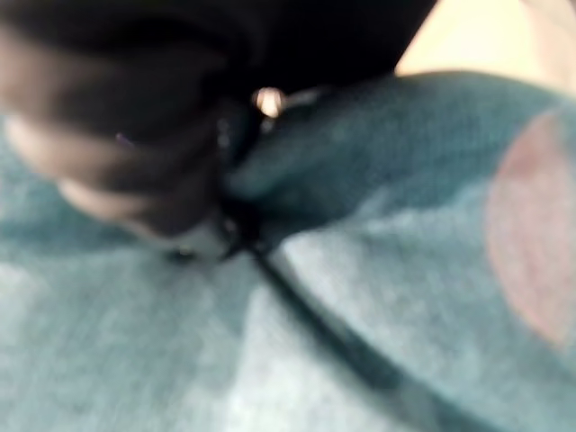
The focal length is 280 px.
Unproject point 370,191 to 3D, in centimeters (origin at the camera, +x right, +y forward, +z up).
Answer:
(3.1, 9.2, 1.3)

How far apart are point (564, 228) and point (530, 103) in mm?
37

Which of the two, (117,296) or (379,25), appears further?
(117,296)

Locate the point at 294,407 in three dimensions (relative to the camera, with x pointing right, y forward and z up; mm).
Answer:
(6, 91, -56)

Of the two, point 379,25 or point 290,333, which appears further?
point 290,333

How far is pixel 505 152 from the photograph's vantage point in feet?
0.276

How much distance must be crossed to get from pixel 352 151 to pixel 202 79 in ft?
0.168

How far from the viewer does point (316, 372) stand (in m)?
0.091

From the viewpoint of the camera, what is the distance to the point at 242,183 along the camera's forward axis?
92mm

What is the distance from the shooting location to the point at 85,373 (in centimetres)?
10.2

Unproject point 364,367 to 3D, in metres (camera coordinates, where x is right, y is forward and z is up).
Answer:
(0.029, 0.091, -0.044)

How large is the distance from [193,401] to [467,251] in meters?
0.103

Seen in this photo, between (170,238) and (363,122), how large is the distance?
67mm

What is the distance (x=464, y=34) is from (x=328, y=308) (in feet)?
0.536

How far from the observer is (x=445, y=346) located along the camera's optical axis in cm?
8.6

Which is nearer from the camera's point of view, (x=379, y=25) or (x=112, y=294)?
(x=379, y=25)

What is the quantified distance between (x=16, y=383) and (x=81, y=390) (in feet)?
0.078

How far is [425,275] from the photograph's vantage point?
0.295ft

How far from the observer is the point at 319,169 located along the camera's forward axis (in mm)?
92

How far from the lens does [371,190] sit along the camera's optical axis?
9.2cm

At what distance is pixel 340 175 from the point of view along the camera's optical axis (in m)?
0.092
